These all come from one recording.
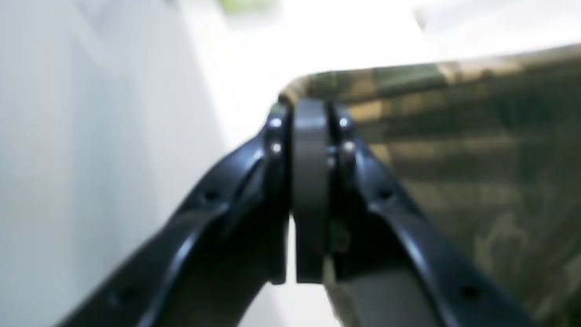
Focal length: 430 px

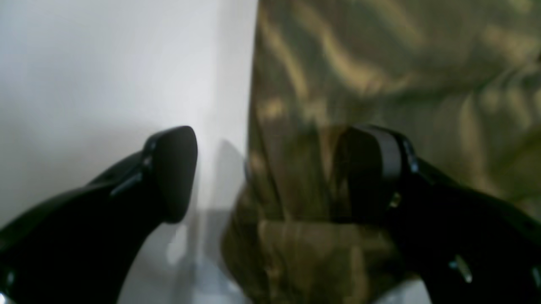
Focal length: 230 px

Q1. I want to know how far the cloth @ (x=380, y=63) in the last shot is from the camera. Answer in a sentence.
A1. The depth of the cloth @ (x=380, y=63) in the last shot is 11.5 centimeters.

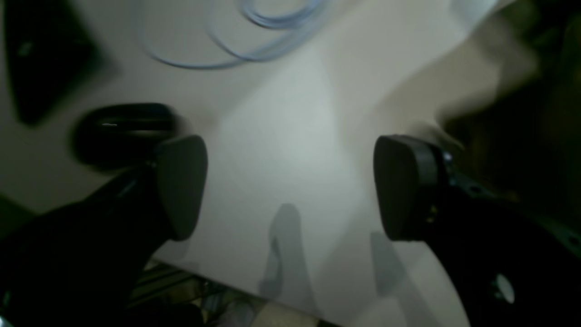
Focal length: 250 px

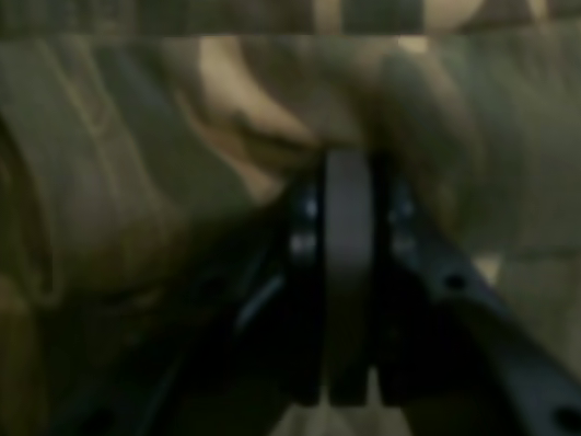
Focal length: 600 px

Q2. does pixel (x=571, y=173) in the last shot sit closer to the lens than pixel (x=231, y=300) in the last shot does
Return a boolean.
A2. false

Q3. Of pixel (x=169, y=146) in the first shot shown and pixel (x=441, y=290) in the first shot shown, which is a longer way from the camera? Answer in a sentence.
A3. Ranking pixel (x=169, y=146) in the first shot shown and pixel (x=441, y=290) in the first shot shown by depth, the farther comes out as pixel (x=169, y=146) in the first shot shown.

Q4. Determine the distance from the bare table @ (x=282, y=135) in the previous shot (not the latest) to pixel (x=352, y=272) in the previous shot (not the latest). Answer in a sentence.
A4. A string stretched from the bare table @ (x=282, y=135) in the previous shot (not the latest) to pixel (x=352, y=272) in the previous shot (not the latest) would measure 13.8 centimeters.

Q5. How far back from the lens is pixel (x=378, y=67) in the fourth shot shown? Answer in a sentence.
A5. The distance from the camera to pixel (x=378, y=67) in the fourth shot shown is 11.2 centimeters.

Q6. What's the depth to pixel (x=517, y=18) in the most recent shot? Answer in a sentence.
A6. The depth at pixel (x=517, y=18) in the most recent shot is 12.4 centimeters.

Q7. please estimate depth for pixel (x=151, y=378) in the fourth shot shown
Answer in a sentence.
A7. Relative to the camera, pixel (x=151, y=378) in the fourth shot shown sits at a depth of 6.9 centimeters.

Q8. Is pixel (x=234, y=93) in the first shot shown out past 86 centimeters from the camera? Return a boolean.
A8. false

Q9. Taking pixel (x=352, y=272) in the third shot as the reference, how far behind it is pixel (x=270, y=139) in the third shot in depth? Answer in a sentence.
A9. The additional distance from the camera to pixel (x=270, y=139) in the third shot, beyond pixel (x=352, y=272) in the third shot, is 4.5 centimeters.

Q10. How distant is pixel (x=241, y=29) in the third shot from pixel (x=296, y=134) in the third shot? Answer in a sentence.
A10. Going straight from pixel (x=296, y=134) in the third shot to pixel (x=241, y=29) in the third shot covers 15.5 centimeters.

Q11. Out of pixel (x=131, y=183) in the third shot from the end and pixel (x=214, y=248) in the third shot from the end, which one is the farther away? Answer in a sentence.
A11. Comparing pixel (x=214, y=248) in the third shot from the end and pixel (x=131, y=183) in the third shot from the end, the more distant object is pixel (x=214, y=248) in the third shot from the end.

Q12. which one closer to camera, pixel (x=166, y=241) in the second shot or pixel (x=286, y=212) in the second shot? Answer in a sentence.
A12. The nearer to the camera, of pixel (x=166, y=241) in the second shot and pixel (x=286, y=212) in the second shot, is pixel (x=286, y=212) in the second shot.

